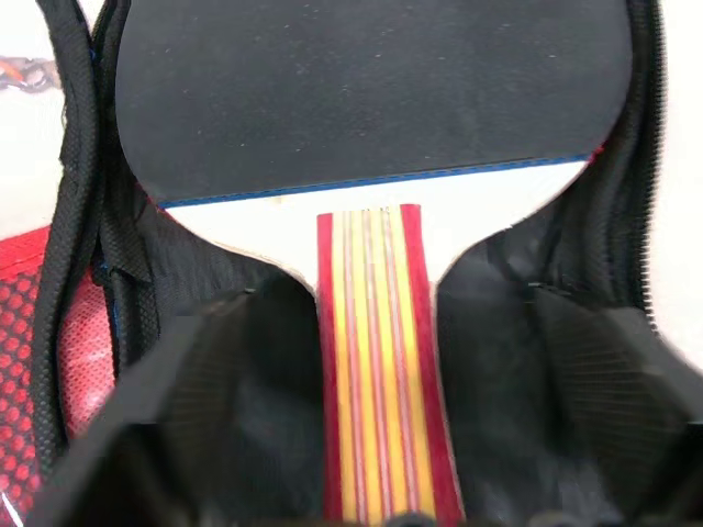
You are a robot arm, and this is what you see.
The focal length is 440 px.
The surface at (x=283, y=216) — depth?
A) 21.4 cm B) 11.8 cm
B
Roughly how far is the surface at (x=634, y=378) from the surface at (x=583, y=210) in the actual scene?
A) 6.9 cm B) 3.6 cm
A
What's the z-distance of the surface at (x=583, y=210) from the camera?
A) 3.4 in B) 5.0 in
B
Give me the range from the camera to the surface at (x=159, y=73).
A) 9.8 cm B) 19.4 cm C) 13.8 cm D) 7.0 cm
C
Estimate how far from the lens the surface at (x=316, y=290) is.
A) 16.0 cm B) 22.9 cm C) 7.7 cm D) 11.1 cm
D
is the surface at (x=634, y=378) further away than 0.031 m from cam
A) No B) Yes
B
